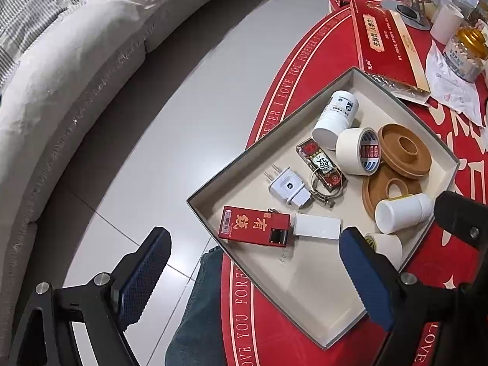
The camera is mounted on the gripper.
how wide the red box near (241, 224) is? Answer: 3.3 centimetres.
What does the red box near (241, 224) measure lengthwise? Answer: 6.8 centimetres.
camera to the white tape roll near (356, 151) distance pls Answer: 22.2 centimetres.
